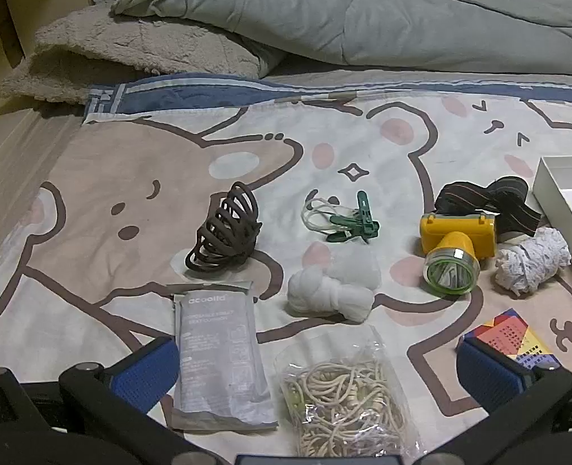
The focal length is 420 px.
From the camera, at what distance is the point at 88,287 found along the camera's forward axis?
1.264 feet

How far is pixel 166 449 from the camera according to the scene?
64 mm

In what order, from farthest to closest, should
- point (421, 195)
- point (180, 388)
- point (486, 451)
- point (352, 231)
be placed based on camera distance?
point (421, 195)
point (352, 231)
point (180, 388)
point (486, 451)

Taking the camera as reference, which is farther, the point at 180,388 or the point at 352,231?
the point at 352,231

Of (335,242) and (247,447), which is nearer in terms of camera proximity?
(247,447)

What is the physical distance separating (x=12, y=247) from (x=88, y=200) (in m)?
0.12

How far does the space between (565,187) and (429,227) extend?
21.9 centimetres

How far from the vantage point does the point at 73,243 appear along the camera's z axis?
428 mm

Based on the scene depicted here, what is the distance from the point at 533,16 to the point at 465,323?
27.07 inches

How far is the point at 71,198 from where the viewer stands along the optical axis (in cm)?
48.2

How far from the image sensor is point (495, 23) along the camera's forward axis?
26.02 inches

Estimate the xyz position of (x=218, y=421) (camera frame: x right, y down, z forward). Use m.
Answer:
(-0.050, 0.134, 0.279)

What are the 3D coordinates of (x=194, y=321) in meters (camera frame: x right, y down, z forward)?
(-0.077, 0.074, 0.342)

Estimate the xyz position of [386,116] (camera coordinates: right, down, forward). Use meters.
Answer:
(0.134, -0.158, 0.546)

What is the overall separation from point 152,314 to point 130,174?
232 millimetres

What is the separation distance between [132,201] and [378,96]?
1.181 feet

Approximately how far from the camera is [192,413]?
0.916ft

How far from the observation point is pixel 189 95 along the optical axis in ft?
2.04

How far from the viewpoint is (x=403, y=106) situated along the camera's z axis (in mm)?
549

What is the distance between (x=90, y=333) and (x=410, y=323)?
0.28 m

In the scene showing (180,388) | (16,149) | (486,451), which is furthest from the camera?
(16,149)

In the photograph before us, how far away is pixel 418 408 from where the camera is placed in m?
0.28

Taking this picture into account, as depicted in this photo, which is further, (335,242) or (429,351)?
(335,242)
